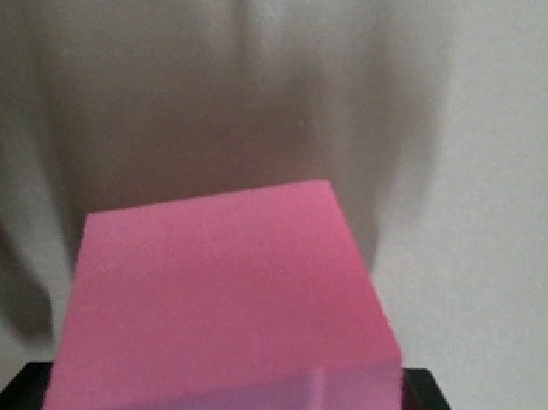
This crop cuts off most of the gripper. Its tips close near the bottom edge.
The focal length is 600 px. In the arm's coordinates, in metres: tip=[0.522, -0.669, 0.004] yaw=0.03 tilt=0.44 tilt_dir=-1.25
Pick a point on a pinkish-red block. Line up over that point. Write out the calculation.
Pinkish-red block: pixel (222, 323)
Going straight down, the gripper lands at: (225, 366)
Error right in the picture ~ 0.000 m
Error up in the picture ~ 0.059 m
Picture right, in the arm's axes = (cos(yaw), sin(yaw)) = (cos(0.03), sin(0.03)) = (1.000, 0.030)
Picture up, in the arm's axes = (-sin(yaw), cos(yaw)) = (-0.030, 1.000)
Move = error right * picture right + error up * picture up = 0.000 * (1.000, 0.030) + 0.059 * (-0.030, 1.000) = (-0.002, 0.059) m
New position = tip + move = (0.522, -0.669) + (-0.002, 0.059) = (0.520, -0.610) m
Length of the move = sqrt((-0.002)**2 + 0.059**2) = 0.059 m
Lined up before moving (within 0.02 m)? 0.059 >= 0.02, so no
